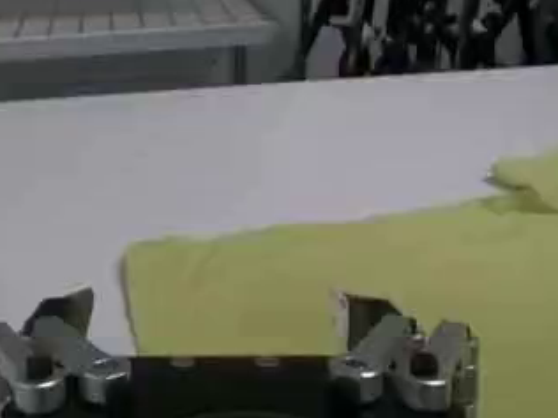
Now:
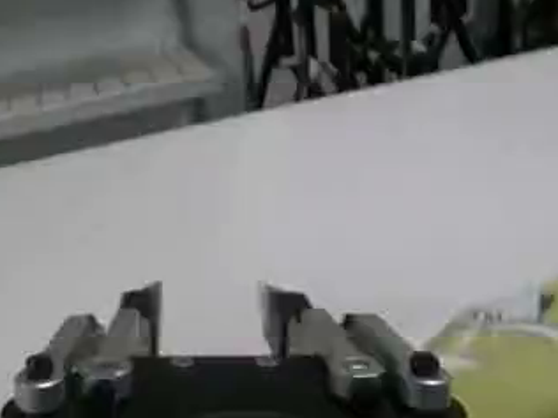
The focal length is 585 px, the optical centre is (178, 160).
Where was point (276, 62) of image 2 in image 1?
[327, 20]
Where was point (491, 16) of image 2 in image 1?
out of view
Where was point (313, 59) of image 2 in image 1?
[367, 23]
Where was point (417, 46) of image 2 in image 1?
[477, 26]
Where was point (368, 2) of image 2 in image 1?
out of view
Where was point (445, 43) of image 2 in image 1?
[505, 26]
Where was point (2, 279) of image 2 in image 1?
[40, 220]
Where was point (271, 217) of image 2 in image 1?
[320, 199]
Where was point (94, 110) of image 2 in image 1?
[136, 43]
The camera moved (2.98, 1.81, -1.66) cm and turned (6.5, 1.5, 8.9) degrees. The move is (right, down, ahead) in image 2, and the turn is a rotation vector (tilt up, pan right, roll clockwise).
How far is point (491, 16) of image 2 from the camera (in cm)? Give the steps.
Same point in image 1: out of view, so can't triangulate
Depth ~ 150.8 cm
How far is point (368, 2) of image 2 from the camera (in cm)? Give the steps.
Same point in image 1: out of view, so can't triangulate
Depth ~ 129.7 cm
